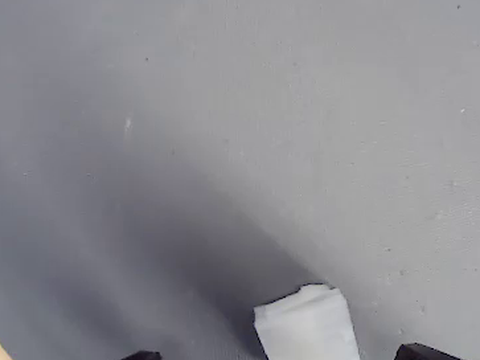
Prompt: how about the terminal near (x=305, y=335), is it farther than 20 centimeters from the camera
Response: no

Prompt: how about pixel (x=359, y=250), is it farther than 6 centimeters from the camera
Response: yes

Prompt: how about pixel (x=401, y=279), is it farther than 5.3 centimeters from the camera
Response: yes

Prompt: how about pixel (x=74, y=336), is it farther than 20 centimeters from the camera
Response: no

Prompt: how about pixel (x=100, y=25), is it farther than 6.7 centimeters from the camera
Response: yes

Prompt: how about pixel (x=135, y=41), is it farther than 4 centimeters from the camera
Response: yes

